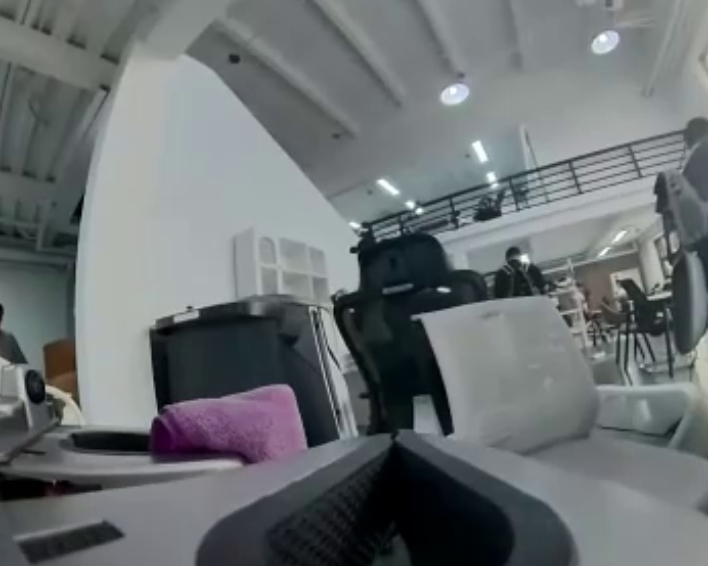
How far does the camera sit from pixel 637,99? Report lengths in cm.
377.1 cm

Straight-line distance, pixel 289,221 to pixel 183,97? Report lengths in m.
1.518 m

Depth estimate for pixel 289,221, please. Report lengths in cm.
314.9 cm

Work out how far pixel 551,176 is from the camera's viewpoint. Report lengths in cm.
483.7 cm

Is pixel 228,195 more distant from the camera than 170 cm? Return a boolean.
true

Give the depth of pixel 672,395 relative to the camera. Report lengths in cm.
47.6 cm

